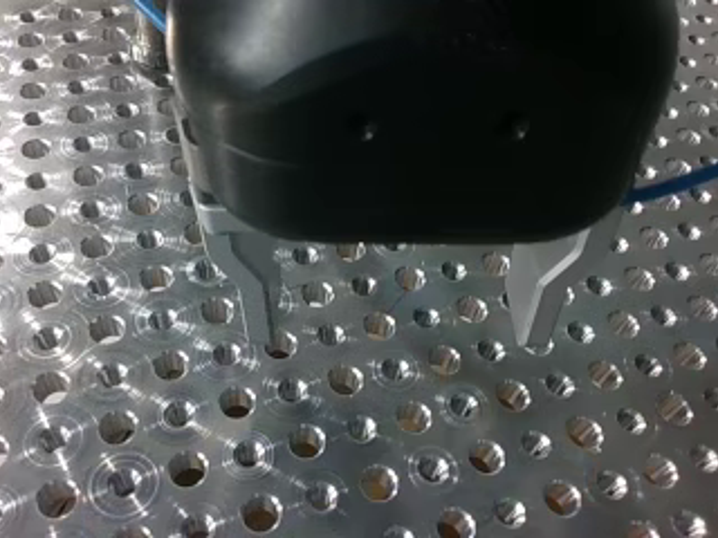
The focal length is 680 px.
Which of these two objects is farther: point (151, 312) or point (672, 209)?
point (672, 209)

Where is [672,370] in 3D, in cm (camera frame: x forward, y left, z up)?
(19.3, -8.8, -2.9)

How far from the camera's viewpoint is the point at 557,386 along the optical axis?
18.8cm

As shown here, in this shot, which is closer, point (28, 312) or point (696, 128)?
point (28, 312)

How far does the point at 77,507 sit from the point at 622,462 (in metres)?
0.13

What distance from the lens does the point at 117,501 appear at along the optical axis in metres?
0.15

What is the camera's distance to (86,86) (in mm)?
234

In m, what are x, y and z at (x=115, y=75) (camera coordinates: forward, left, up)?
(0.239, 0.085, 0.067)

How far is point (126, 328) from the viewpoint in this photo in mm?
178

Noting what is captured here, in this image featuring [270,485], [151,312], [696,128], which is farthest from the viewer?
[696,128]

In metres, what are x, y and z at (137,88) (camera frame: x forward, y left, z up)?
(0.236, 0.076, 0.062)

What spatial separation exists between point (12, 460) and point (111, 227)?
2.82 inches

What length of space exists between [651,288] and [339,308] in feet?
0.32

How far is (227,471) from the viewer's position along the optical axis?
15.9 cm

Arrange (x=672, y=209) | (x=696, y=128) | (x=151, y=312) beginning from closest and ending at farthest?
1. (x=151, y=312)
2. (x=672, y=209)
3. (x=696, y=128)

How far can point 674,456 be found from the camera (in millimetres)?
177

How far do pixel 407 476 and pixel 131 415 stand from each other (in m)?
0.07

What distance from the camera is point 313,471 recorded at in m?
0.16

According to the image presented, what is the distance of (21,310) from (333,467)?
0.300ft

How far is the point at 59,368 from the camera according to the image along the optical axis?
16.9cm

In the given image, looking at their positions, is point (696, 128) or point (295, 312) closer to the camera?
point (295, 312)

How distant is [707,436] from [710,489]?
1.5 cm

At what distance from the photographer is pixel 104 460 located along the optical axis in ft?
0.51
